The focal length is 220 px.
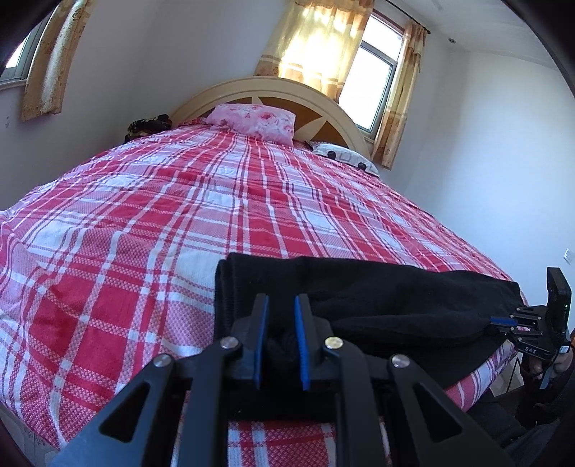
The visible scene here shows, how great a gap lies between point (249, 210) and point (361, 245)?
18.4 centimetres

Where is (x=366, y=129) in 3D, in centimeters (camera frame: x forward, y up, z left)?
(191.9, 120.0, -89.2)

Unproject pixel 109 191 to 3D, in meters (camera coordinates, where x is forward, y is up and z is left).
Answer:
(0.226, 0.073, 0.233)

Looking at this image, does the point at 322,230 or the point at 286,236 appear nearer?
the point at 286,236

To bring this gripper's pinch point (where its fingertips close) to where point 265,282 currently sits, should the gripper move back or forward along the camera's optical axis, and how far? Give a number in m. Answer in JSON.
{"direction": "forward", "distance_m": 0.020}

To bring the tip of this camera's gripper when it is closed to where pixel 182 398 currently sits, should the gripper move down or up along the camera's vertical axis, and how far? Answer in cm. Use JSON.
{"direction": "down", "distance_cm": 1.9}

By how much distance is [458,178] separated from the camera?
1.596m

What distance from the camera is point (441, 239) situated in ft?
2.011

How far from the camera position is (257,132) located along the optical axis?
47.06 inches

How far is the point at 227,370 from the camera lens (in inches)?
2.51

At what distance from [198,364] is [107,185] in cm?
31.3

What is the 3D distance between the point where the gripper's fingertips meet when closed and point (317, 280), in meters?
0.053

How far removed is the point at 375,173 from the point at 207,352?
182.3cm

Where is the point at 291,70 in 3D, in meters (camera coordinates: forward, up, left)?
(1.440, 1.487, -0.093)

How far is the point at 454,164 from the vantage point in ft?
5.351

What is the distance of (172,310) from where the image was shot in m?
0.136

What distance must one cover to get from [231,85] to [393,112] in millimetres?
1549

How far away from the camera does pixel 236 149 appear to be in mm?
750

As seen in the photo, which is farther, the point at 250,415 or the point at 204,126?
the point at 204,126

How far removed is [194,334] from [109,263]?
96mm

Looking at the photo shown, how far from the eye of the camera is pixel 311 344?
0.250 feet

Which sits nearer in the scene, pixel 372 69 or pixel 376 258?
pixel 376 258

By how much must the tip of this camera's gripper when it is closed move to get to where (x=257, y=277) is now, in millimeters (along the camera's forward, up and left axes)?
(21, 12, 15)

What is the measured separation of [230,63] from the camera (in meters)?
1.332

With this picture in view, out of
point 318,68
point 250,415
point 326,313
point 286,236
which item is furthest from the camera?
point 318,68

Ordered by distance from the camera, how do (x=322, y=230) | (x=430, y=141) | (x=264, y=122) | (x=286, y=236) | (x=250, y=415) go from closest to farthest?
(x=250, y=415)
(x=286, y=236)
(x=322, y=230)
(x=264, y=122)
(x=430, y=141)

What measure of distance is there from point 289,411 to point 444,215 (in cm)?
239.7
